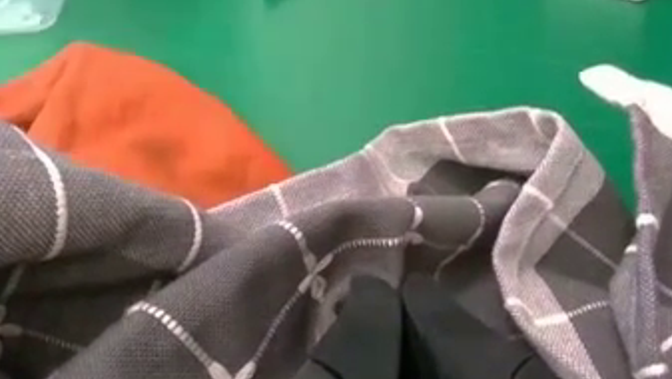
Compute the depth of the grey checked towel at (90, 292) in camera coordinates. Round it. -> 15 cm
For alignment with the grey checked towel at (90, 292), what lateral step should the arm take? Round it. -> 6 cm to the left
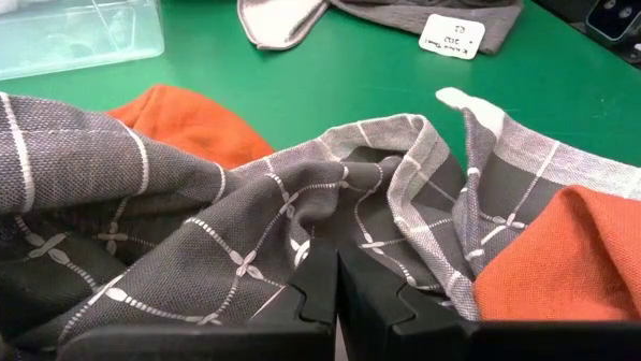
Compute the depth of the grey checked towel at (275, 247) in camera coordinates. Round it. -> 13 cm
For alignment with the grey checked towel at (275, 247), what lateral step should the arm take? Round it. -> 2 cm to the left
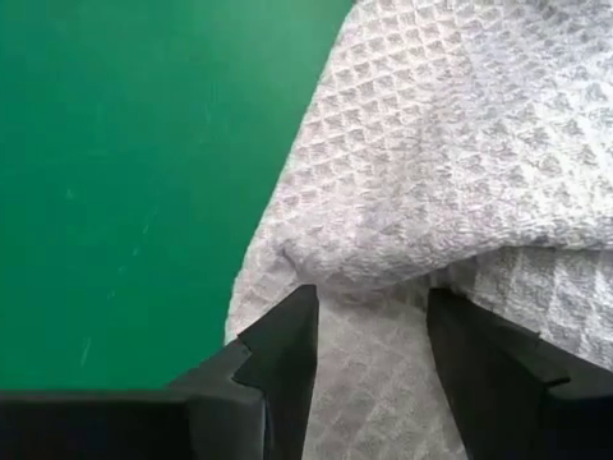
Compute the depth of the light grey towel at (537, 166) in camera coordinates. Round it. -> 10 cm
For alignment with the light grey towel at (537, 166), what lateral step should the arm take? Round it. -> 4 cm to the right
